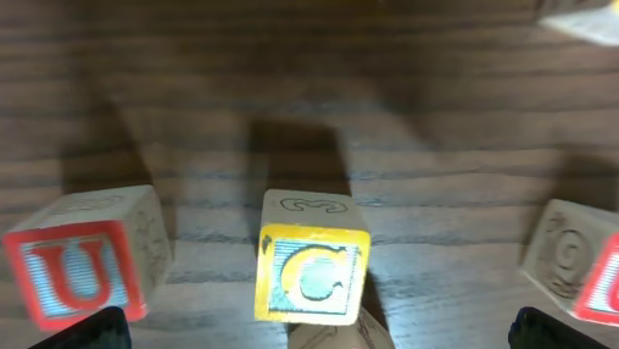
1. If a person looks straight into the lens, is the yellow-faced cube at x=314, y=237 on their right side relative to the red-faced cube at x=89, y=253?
No
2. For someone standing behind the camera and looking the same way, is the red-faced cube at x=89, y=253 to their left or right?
Left
